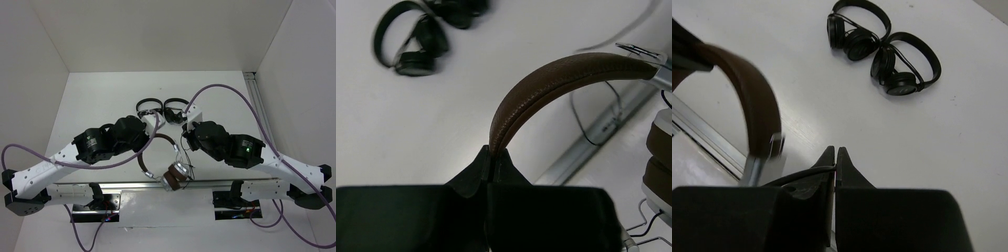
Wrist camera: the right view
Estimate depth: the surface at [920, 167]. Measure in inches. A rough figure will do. 18 in
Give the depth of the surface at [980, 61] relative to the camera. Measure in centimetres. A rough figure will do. 53 cm
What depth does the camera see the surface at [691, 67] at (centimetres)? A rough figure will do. 17 cm
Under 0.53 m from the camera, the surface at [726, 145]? yes
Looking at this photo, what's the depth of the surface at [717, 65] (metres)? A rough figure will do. 0.15 m
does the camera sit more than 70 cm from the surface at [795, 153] no
